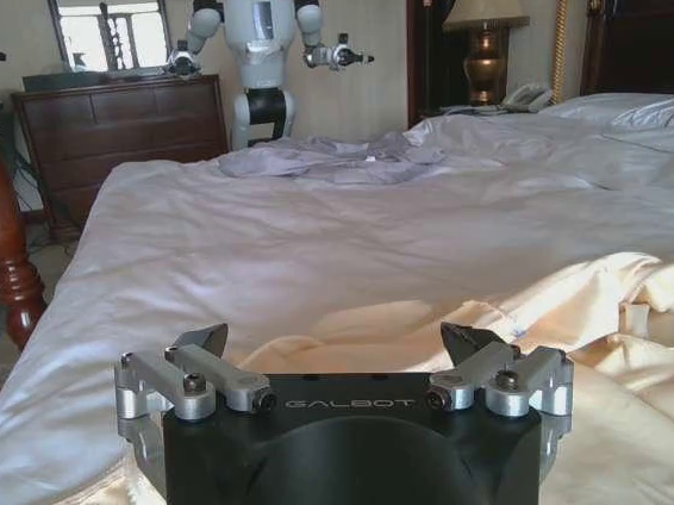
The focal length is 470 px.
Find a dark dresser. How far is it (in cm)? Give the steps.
Pixel: (124, 136)
Endpoints: (32, 164), (221, 110)
Size in pixels = sqrt((221 - 32)^2 + (164 - 110)^2) = 197 px
True size: about 116.8 cm
Depth = focal length * true size / size in pixels = 470 * 116.8 / 197 = 278.7 cm
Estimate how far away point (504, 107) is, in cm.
233.1
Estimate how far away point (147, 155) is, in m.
2.960
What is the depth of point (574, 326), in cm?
43.4
